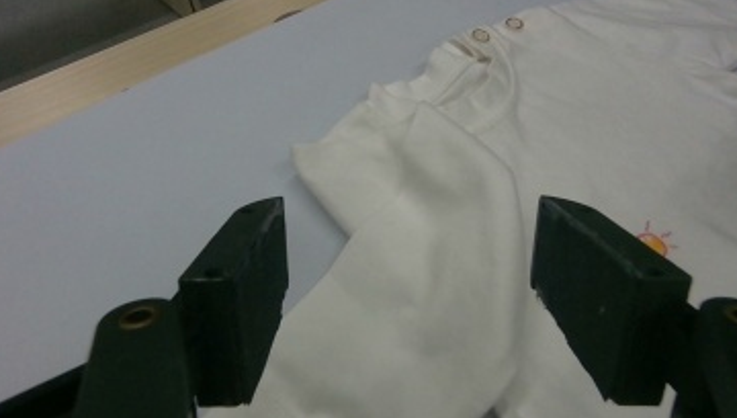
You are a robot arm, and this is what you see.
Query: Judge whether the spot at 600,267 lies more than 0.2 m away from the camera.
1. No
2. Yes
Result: 1. No
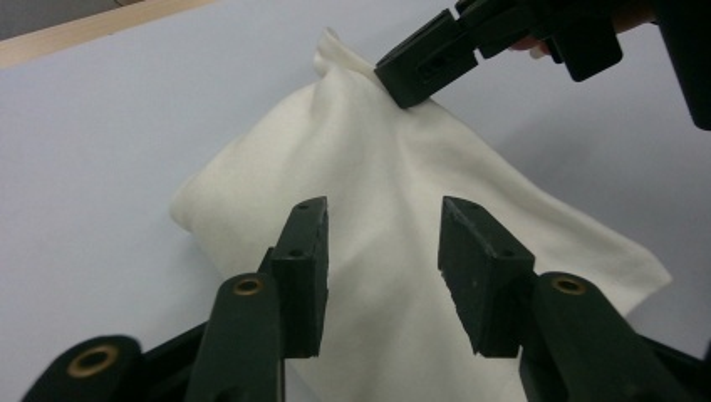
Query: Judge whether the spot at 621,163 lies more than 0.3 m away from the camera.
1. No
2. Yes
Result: 1. No
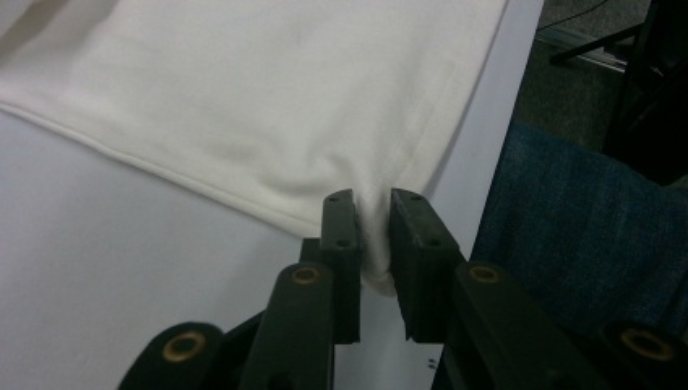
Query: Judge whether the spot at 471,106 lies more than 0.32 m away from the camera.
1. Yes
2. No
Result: 2. No
